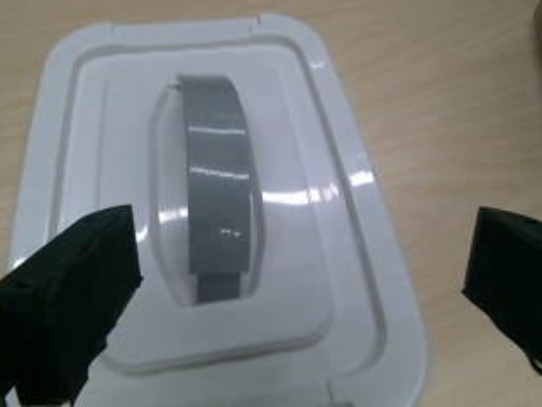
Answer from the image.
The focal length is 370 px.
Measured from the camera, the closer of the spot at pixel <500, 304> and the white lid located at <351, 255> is the spot at pixel <500, 304>.
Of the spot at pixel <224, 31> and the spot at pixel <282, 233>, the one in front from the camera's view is the spot at pixel <282, 233>.
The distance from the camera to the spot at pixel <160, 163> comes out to 18 centimeters.
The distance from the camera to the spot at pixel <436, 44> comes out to 26 centimeters.
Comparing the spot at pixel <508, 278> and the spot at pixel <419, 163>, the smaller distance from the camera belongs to the spot at pixel <508, 278>.
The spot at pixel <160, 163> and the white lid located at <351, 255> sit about 10 centimeters from each other.
